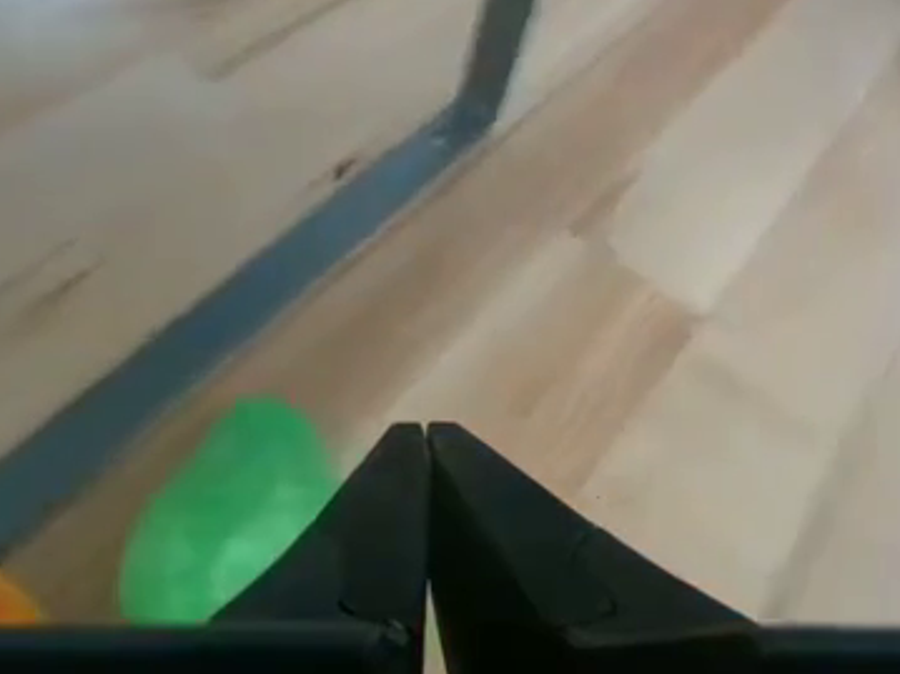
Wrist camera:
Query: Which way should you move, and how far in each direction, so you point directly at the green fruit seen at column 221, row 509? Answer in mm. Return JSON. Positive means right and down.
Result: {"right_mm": -37, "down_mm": 32}
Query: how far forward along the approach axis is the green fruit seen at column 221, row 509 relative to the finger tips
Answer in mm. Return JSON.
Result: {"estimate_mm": 35}
